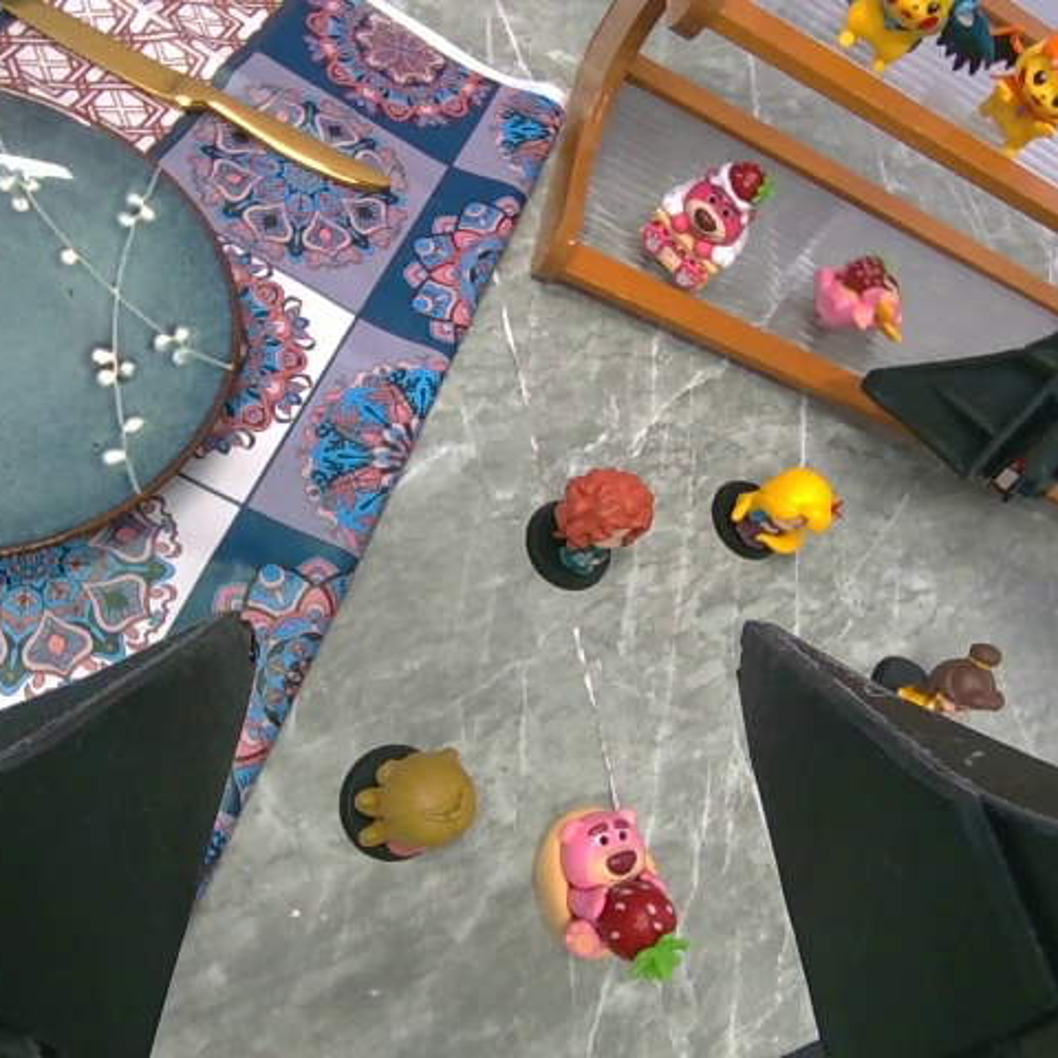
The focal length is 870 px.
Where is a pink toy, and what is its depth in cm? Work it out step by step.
Pixel: (862, 296)
Endpoints: (816, 298), (900, 298)
Size in the image = 900 - 816 = 84 px
True size ≈ 5.0 cm
Distance = focal length * true size / size in the image = 870 * 5.0 / 84 = 51.8 cm
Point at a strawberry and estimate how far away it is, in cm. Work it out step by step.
Pixel: (635, 924)
Endpoints: (609, 891), (676, 964)
Size in the image = sqrt((676 - 609)^2 + (964 - 891)^2) = 99 px
True size ≈ 3.7 cm
Distance = focal length * true size / size in the image = 870 * 3.7 / 99 = 32.5 cm
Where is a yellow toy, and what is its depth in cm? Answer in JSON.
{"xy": [1056, 78], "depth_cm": 38.2}
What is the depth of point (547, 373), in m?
0.46
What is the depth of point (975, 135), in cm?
42.3
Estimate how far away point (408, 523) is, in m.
0.41
